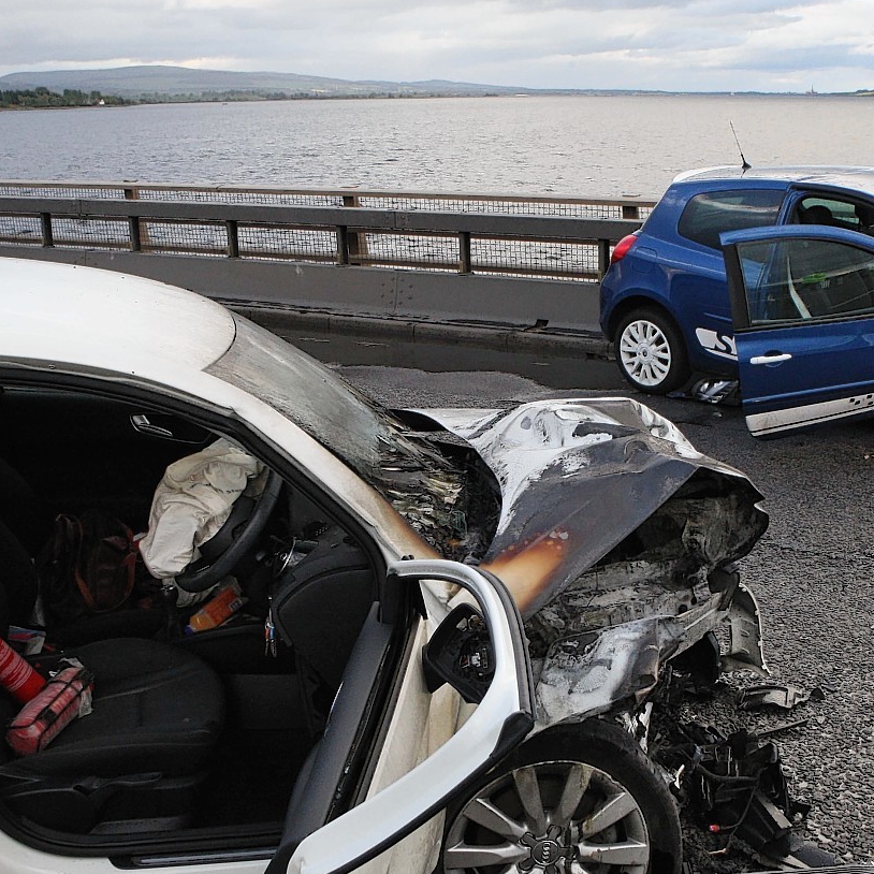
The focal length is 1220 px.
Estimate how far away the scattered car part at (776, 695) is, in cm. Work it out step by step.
Endpoints: (738, 696), (825, 698)
Physical size ≈ 33.3 cm
Apparent size = √((825 - 738)² + (698 - 696)²) = 87 px
Depth = focal length × physical size / apparent size = 1220 × 33.3 / 87 = 467.0 cm
